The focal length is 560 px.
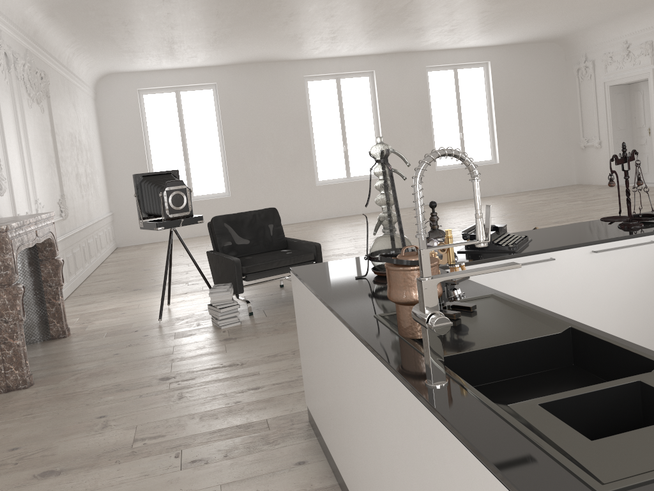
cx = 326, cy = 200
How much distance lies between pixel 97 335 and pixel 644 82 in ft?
43.0

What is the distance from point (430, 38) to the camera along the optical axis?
12.4 metres

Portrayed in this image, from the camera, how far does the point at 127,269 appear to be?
936cm

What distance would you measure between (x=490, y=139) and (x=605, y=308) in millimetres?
12329

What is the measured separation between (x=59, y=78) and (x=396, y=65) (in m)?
7.88

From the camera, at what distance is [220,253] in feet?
19.6

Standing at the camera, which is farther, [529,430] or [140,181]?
[140,181]

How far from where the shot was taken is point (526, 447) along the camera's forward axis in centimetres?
107

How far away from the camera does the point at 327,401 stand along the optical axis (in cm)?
253

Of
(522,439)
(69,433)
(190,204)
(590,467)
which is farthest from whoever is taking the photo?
(190,204)

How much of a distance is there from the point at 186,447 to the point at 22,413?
1.47m

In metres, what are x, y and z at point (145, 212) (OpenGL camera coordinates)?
(-1.92, -0.13, -5.97)

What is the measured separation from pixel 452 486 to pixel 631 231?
7.70 feet

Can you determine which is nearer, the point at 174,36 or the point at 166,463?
the point at 166,463

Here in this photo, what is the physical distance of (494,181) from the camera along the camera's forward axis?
578 inches

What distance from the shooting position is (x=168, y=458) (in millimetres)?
2966

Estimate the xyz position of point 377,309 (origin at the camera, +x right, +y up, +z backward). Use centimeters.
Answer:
(19, -41, -212)

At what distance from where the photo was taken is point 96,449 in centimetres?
316

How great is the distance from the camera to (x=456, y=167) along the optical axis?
47.9ft

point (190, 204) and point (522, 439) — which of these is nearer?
point (522, 439)

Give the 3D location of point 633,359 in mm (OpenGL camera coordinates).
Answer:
(787, -409, -1450)

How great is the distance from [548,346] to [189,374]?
10.2 feet

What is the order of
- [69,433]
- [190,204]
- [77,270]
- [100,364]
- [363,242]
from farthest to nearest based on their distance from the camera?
[363,242] > [77,270] > [190,204] > [100,364] > [69,433]
